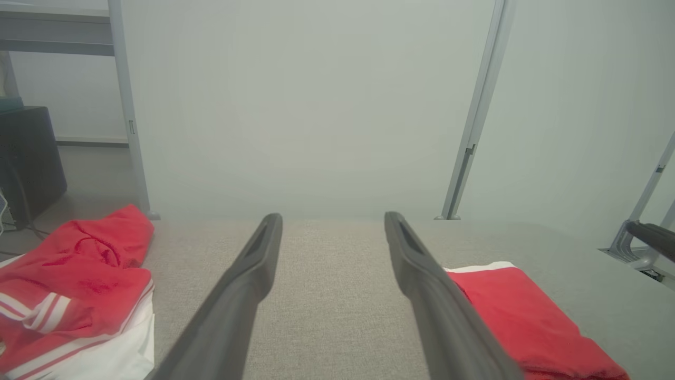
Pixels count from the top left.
The folded garment at column 527, row 317 is at a depth of 24.8 centimetres.
Of the point at column 74, row 102 and the crumpled garment at column 74, row 279, nearest the camera position is the crumpled garment at column 74, row 279.
Out of the point at column 242, row 307 and the point at column 375, row 56, the one further from the camera is the point at column 375, row 56.
The camera is separated from the point at column 87, row 95 by 228.5 centimetres.
Looking through the camera, the point at column 370, row 87 is about 72.8 centimetres away.
Between the point at column 370, row 87 and the folded garment at column 527, row 317, the distance is 65.2 centimetres.
From the look of it, the point at column 271, row 255 is 8.6 centimetres from the camera.
The point at column 51, row 186 sits 126.1 centimetres from the camera.
